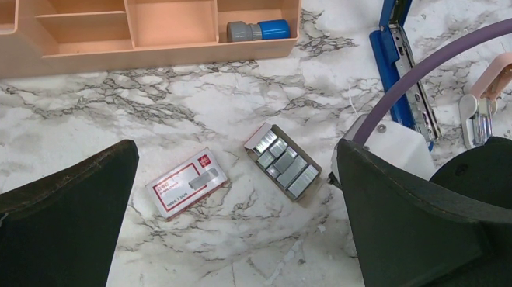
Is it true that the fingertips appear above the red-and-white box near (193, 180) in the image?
Yes.
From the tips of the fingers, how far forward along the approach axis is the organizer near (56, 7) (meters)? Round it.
About 0.21 m along the axis.
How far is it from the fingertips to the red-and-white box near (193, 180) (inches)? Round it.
7 in, roughly.
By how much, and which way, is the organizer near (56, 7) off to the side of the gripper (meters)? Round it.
Best guess: 0.18 m left.
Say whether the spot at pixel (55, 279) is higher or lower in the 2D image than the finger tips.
The spot at pixel (55, 279) is lower in the 2D image.
